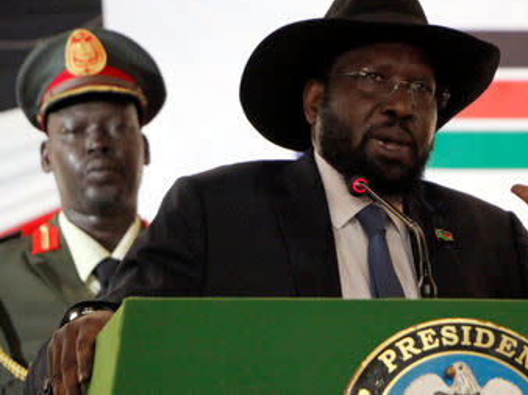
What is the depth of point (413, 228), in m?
4.324
